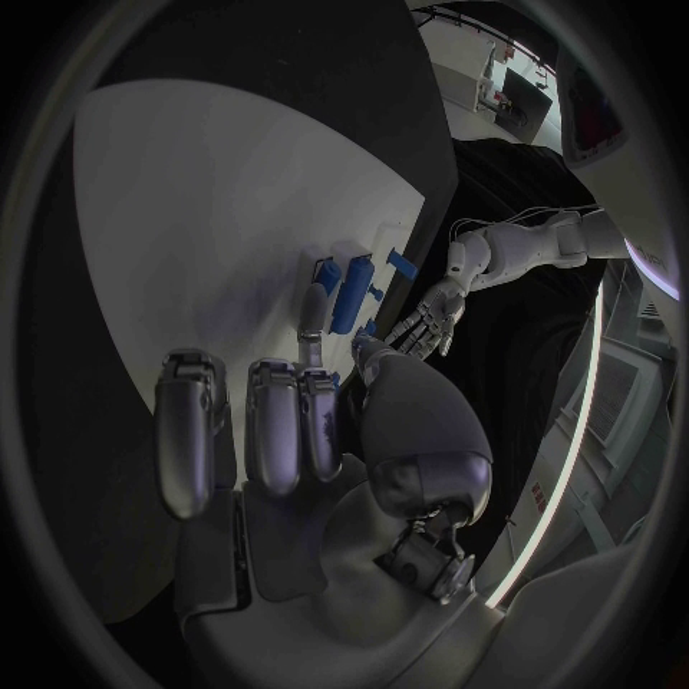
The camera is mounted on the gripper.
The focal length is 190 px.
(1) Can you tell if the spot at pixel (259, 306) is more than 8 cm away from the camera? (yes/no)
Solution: Yes
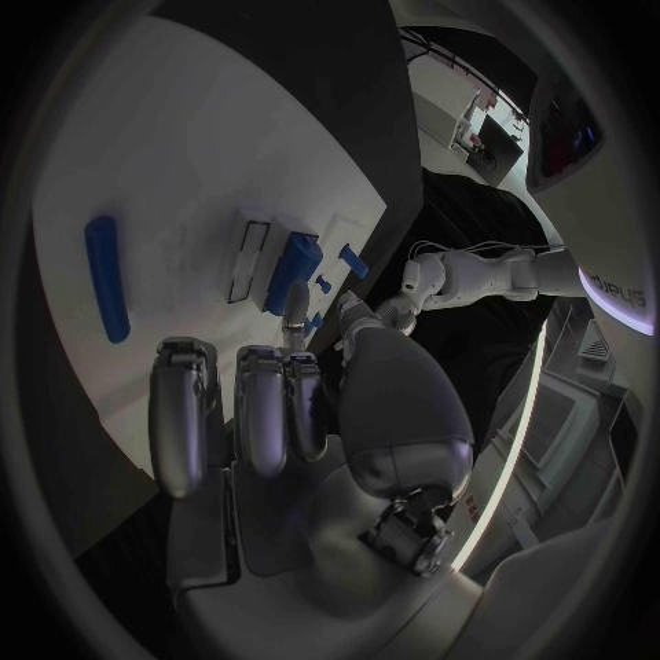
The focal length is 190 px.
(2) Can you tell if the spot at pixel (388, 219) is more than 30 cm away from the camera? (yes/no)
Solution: Yes
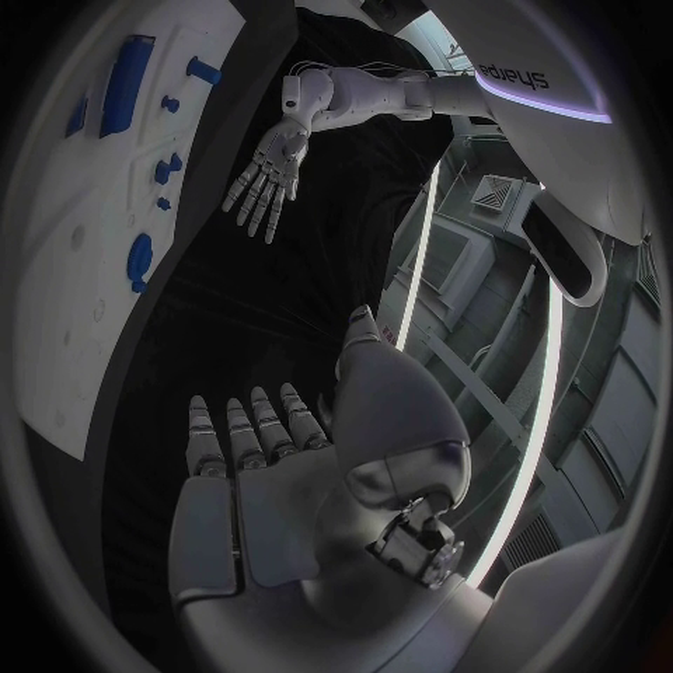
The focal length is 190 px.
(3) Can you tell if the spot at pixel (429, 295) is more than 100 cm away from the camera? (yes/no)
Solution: Yes
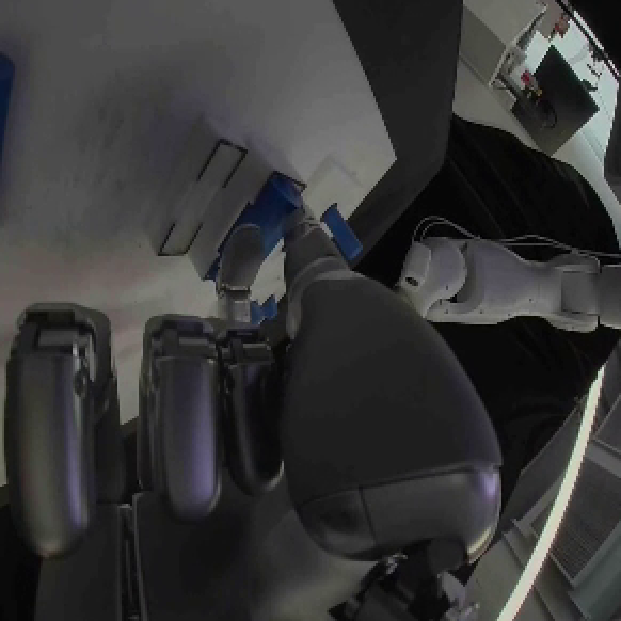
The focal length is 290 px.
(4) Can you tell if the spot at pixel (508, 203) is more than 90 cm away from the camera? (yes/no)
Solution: Yes
